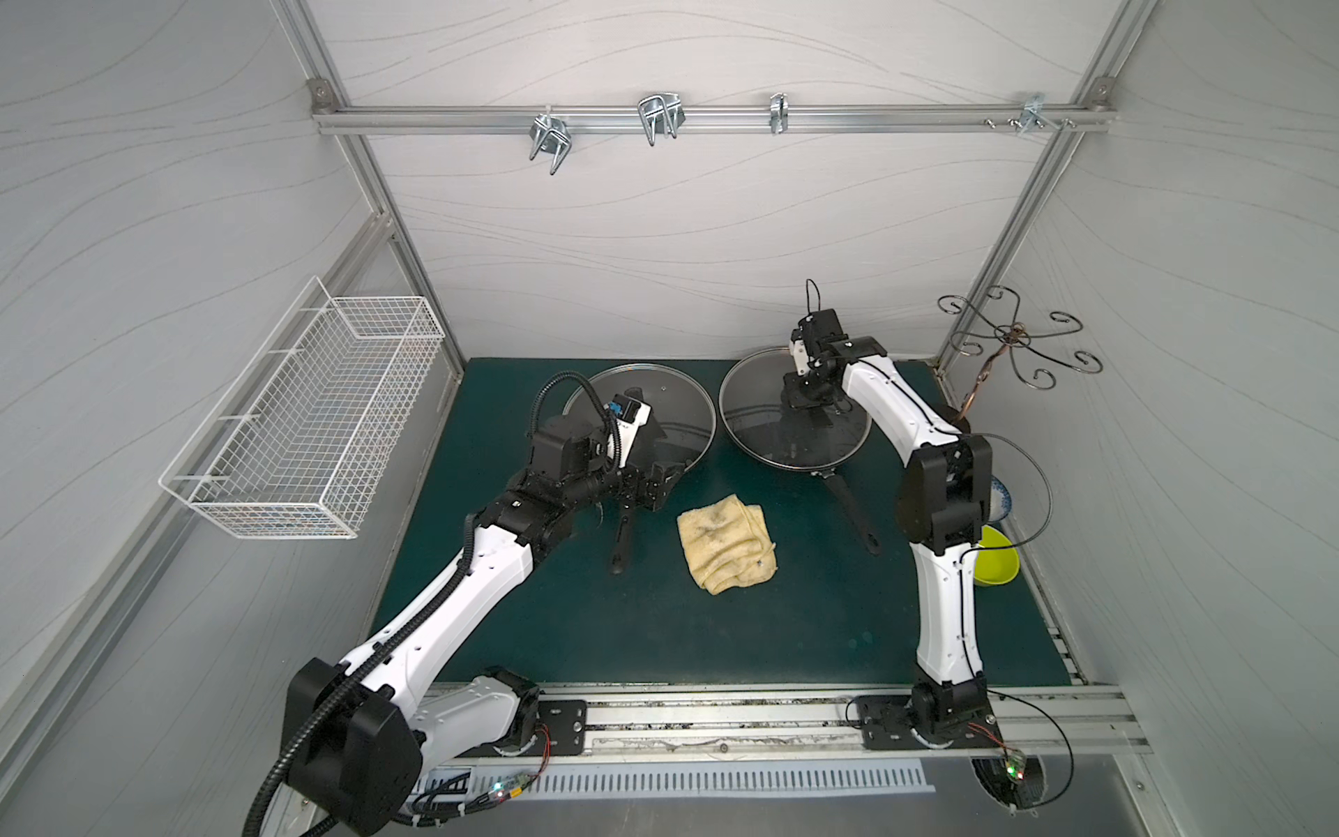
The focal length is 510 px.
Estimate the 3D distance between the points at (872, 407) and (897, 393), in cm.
3.8
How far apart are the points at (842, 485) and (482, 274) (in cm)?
84.2
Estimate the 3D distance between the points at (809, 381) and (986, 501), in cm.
33.3
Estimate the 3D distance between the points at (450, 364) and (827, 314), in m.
0.90
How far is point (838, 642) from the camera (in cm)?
83.4
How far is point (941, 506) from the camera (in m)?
0.59
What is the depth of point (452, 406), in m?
1.18
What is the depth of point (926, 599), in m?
0.65
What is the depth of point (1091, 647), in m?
0.84
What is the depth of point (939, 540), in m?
0.60
